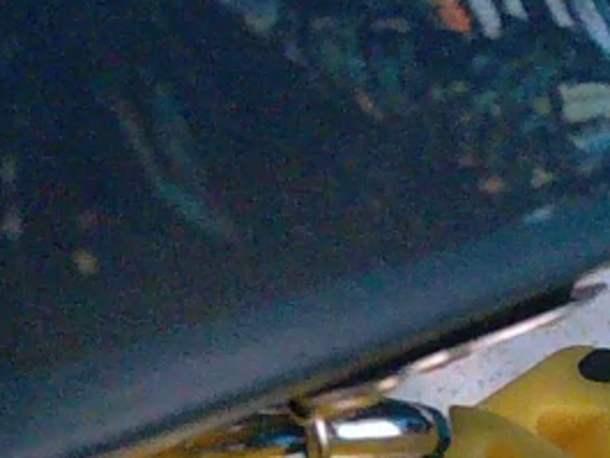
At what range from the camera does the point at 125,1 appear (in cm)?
5.9

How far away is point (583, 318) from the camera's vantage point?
286mm

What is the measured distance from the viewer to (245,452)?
81 mm

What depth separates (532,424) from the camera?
127 mm

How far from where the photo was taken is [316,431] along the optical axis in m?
0.083
